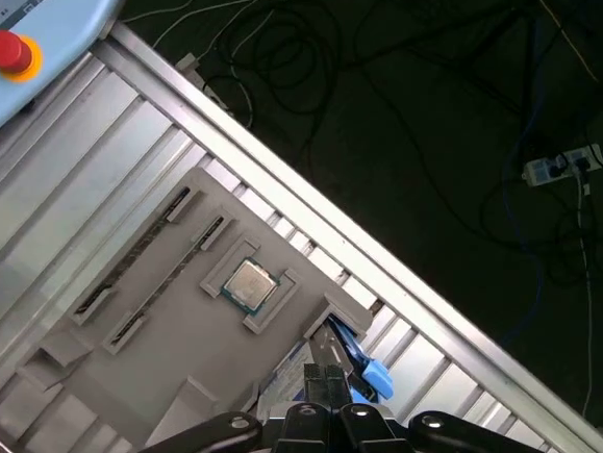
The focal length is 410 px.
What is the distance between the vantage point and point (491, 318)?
1.204 m

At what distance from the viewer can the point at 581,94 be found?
3.984 feet

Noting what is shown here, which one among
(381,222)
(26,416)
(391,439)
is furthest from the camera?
(381,222)

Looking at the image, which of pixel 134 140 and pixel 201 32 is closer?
pixel 134 140

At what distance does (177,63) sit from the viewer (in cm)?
115.7

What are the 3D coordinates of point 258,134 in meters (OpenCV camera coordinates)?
(-0.124, -0.266, 1.198)

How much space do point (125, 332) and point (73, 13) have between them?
0.260m

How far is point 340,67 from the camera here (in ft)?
3.971

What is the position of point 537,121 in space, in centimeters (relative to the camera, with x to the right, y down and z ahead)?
(70.4, -31.3, 121.1)

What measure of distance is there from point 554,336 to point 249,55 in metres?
1.230

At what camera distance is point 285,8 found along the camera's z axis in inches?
48.01

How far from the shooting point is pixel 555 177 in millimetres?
1204

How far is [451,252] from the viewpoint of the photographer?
120.4cm

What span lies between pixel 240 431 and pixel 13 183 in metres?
0.361

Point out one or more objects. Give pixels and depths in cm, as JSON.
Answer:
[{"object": "ribbed desk", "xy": [73, 177], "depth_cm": 35.9}, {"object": "processor chip", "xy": [248, 284], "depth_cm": 34.1}]

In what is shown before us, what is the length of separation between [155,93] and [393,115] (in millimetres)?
955

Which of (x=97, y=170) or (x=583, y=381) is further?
(x=583, y=381)

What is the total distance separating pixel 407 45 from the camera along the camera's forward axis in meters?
1.190
